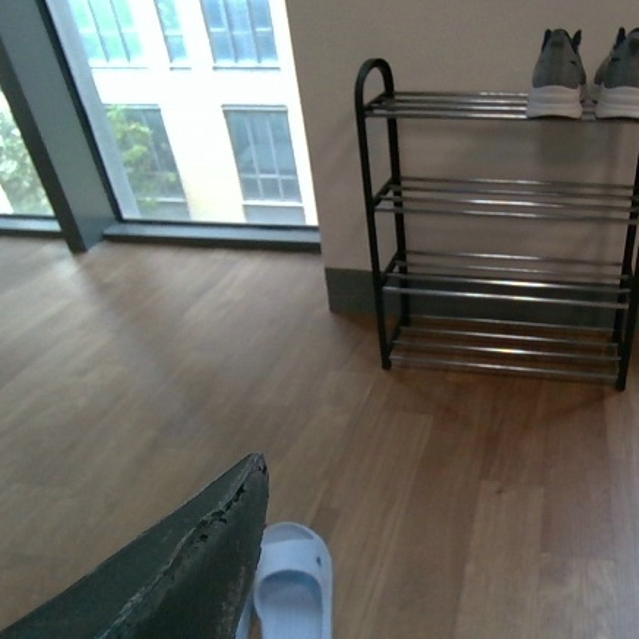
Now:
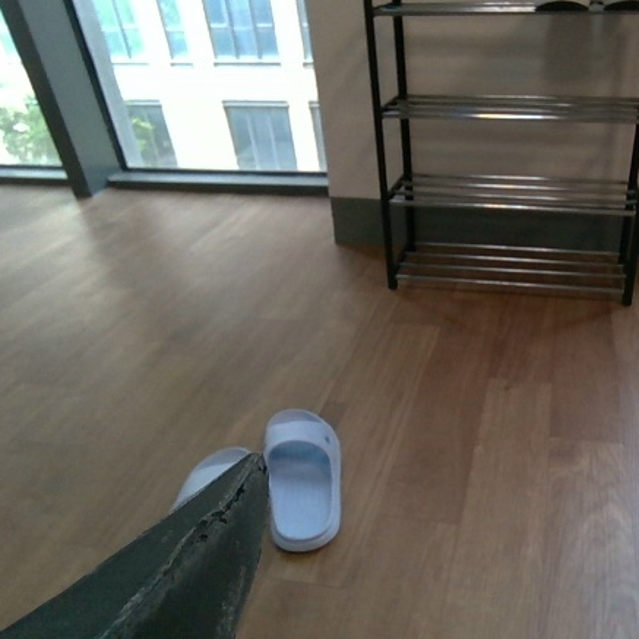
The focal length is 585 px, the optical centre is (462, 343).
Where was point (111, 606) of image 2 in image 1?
on the gripper
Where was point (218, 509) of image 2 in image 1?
on the gripper
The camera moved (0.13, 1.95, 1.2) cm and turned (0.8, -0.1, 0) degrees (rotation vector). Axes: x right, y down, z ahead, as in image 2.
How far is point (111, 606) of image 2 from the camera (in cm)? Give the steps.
Same point in image 1: it moves with the camera, so can't triangulate
Estimated depth ≈ 6.4 cm
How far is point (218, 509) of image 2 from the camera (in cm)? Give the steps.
Same point in image 1: it moves with the camera, so can't triangulate
Estimated depth ≈ 8.2 cm
